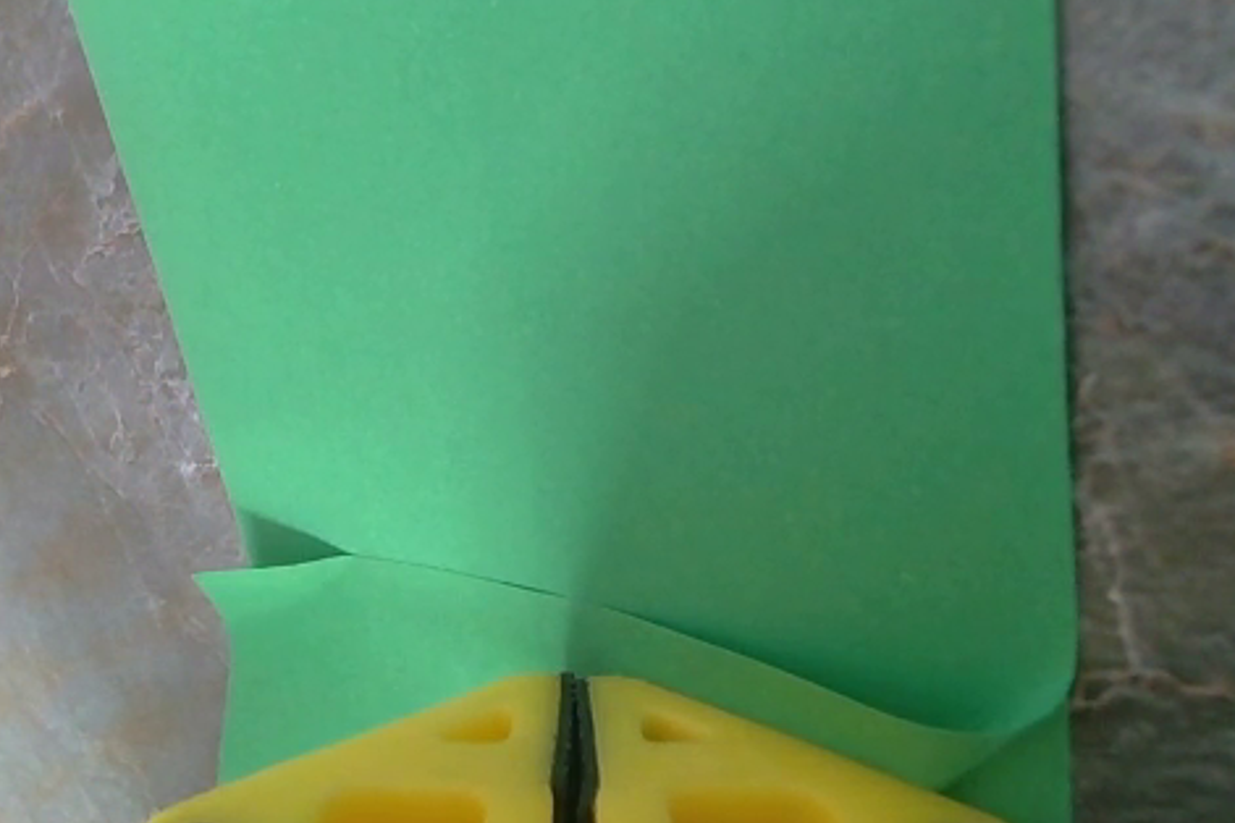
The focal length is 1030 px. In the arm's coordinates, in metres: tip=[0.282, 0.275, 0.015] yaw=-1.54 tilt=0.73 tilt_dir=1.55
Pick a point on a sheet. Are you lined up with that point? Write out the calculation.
Sheet: pixel (599, 106)
Spot straight below the gripper: (590, 714)
Offset right in the picture ≈ 0.000 m
Offset up in the picture ≈ 0.056 m
Picture right, in the arm's axes = (cos(yaw), sin(yaw)) = (cos(-1.54), sin(-1.54)) = (0.031, -1.000)
Picture up, in the arm's axes = (-sin(yaw), cos(yaw)) = (1.000, 0.031)
Move = offset right × picture right + offset up × picture up = 0.000 × (0.031, -1.000) + 0.056 × (1.000, 0.031) = (0.056, 0.002) m
Goal = tip + move = (0.282, 0.275) + (0.056, 0.002) = (0.338, 0.277) m
Distance to move = √(0.056² + 0.002²) = 0.056 m
Lined up (within 0.02 m)? 0.056 ≥ 0.02, so no
